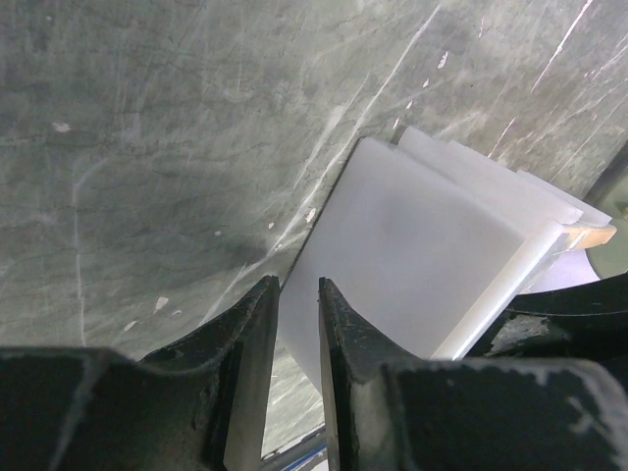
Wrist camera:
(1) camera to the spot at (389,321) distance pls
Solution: 14.6 centimeters.
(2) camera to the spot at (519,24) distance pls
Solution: 17.2 centimeters.
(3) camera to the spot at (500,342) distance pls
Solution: 17.9 centimeters.
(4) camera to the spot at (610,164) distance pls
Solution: 49.3 centimeters.
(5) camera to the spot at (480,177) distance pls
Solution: 13.6 centimeters.
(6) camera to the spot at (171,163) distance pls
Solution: 10.7 centimeters.
